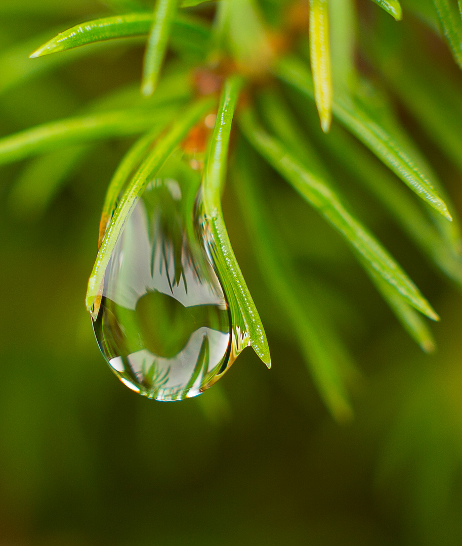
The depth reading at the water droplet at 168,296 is 3.4 cm.
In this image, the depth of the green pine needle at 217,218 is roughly 2.8 cm.
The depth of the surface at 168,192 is 3.4 cm.
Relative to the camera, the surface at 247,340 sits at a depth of 2.9 cm.
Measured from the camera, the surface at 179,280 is 3.3 cm away.
